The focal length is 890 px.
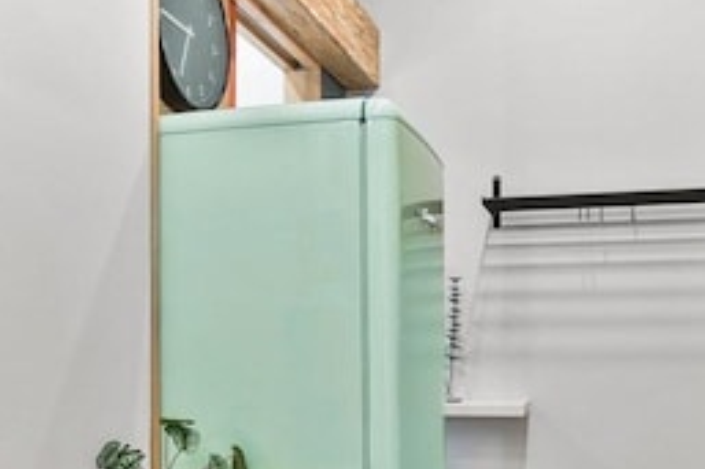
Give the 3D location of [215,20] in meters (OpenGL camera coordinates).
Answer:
(-0.36, 0.56, -2.51)

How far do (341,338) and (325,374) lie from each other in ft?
0.25

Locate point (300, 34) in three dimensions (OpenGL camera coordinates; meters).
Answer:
(-0.17, 0.66, -3.12)

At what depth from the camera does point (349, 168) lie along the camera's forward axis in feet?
5.70

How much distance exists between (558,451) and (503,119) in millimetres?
1281

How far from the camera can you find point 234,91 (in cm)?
268

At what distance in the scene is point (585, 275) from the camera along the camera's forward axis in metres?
3.30

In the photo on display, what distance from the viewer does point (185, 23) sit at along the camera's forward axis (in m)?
2.33

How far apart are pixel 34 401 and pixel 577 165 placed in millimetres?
2381

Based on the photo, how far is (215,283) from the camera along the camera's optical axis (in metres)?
1.85

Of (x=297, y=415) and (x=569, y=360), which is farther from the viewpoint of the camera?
(x=569, y=360)

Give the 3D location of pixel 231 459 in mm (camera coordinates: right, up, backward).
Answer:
(-239, -451, -1742)

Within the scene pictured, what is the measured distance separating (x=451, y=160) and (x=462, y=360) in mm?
783

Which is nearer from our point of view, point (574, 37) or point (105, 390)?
point (105, 390)

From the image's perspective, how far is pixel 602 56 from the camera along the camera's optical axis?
3.41 m

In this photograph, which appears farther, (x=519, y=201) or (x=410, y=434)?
(x=519, y=201)

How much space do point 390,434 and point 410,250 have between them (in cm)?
38

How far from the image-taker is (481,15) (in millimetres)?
3575

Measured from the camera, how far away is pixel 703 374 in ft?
10.3

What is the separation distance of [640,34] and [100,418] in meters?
2.53

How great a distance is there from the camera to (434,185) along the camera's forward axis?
2076mm
